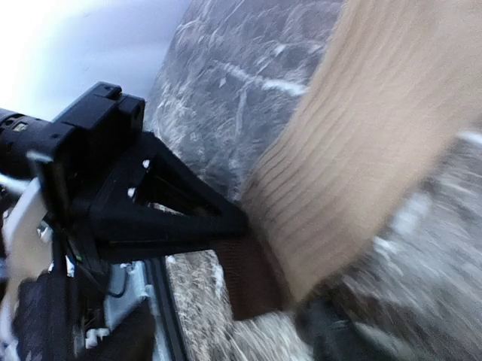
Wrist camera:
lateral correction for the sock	right
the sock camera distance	3.7 inches
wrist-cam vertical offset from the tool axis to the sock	2.4 inches up
